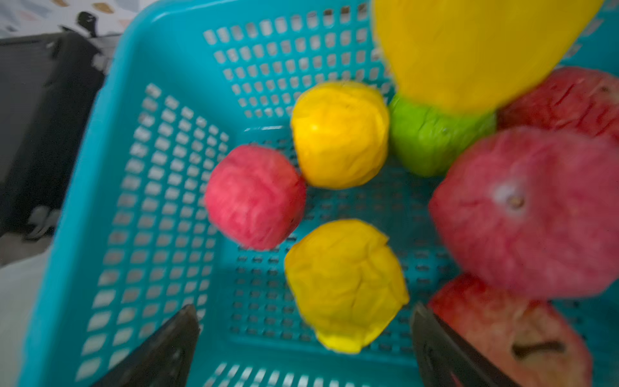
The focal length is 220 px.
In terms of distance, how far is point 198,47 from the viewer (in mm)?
159

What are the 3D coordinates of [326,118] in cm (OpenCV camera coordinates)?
(1.3, -4.4, 13.8)

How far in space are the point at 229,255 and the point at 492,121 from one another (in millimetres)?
213

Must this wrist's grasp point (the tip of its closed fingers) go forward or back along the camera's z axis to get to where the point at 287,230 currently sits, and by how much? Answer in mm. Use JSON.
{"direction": "forward", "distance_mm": 53}

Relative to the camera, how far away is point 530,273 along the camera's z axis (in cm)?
10.0

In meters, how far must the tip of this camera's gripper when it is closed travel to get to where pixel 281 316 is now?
0.09

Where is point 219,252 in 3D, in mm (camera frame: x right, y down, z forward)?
(-76, 49, 192)

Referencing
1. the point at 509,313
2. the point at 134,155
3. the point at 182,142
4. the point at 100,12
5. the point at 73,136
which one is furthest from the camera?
the point at 100,12

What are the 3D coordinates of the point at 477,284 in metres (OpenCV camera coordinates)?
(0.095, 0.047, 0.119)

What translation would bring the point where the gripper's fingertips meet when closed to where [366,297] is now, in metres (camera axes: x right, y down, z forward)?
(0.031, 0.000, 0.017)

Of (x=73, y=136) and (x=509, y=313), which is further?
(x=73, y=136)

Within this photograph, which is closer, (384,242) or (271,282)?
(384,242)

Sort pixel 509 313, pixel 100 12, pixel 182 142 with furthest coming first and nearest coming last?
pixel 100 12, pixel 182 142, pixel 509 313

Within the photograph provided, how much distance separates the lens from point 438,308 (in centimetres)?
12.5

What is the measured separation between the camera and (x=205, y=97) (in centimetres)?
18.3

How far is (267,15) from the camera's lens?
141 mm

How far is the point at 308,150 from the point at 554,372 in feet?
0.52

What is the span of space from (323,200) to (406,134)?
3.29 inches

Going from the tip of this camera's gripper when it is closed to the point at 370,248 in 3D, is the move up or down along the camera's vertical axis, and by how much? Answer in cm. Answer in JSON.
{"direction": "up", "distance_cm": 2.3}

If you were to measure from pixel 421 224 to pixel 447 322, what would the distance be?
0.231 ft

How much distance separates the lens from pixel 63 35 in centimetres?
22.9

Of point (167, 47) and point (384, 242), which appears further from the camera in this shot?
point (167, 47)

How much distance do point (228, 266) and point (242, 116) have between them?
0.13 meters

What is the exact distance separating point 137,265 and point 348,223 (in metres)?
0.13

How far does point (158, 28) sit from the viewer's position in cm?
14.6

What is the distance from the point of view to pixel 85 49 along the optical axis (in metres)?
0.23

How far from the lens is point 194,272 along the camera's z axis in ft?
0.56
